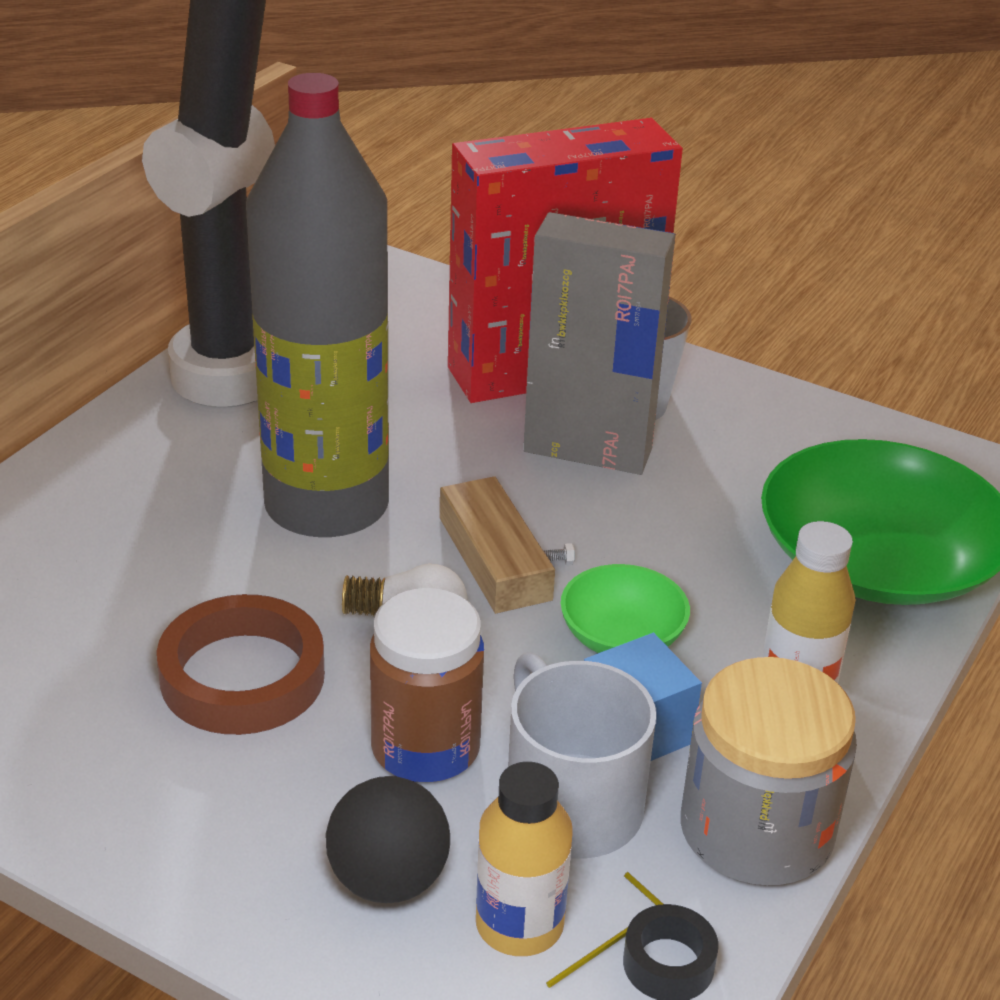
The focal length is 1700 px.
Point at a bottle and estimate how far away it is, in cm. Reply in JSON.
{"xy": [320, 321], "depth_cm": 106.3}
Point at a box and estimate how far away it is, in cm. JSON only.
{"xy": [596, 341], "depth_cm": 118.2}
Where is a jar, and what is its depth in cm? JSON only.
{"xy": [768, 770], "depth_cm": 88.2}
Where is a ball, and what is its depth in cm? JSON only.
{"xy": [388, 839], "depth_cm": 87.7}
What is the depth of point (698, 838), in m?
0.94
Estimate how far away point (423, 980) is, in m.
0.88
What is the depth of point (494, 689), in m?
1.05
